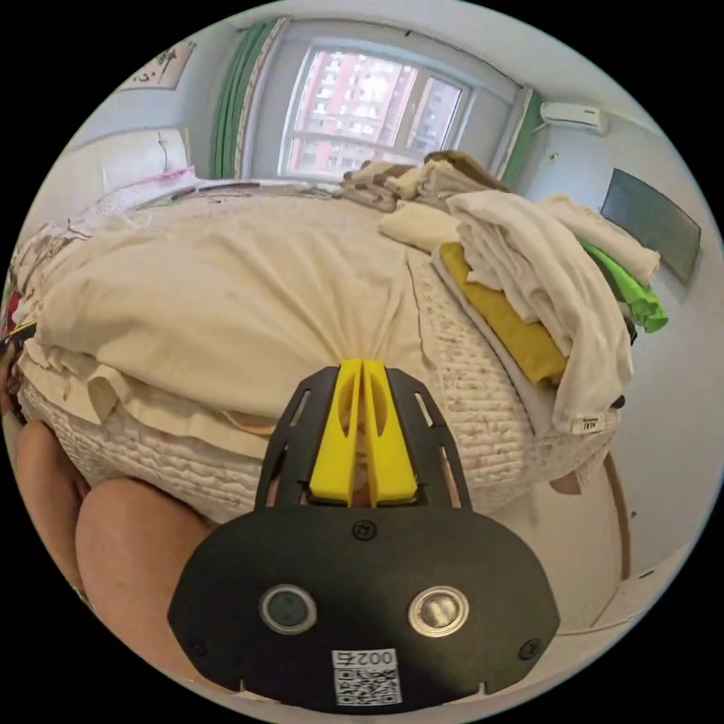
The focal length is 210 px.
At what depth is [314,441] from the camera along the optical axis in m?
0.073

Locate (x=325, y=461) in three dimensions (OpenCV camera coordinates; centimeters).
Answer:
(-1.4, 3.2, 6.7)

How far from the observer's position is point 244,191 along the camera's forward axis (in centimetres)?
73.1

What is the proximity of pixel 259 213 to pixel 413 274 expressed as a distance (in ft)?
1.659

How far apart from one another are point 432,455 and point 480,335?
0.220 meters

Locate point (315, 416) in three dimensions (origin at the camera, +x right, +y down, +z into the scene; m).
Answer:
(-0.020, 0.020, 0.082)

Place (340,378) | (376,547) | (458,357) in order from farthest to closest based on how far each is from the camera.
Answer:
(458,357)
(340,378)
(376,547)

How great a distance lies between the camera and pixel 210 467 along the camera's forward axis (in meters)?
0.111

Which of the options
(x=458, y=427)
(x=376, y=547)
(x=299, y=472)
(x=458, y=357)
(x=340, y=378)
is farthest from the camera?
(x=458, y=357)

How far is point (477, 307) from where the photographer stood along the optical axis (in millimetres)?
252

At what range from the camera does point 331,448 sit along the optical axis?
0.236 ft

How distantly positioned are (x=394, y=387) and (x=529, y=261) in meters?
0.194

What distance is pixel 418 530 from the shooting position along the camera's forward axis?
4.4 centimetres

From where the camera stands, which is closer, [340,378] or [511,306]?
[340,378]

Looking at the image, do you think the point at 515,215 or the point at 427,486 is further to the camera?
the point at 515,215

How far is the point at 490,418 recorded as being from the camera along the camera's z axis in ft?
0.550

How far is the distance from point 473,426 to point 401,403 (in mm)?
109

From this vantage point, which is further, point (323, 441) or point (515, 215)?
point (515, 215)

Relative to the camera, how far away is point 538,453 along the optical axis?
17.4 cm

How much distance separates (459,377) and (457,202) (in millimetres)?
298

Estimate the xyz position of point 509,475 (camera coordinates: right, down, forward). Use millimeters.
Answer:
(145, 108, 166)

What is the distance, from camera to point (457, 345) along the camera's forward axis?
0.211 metres

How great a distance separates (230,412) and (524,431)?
0.255 meters
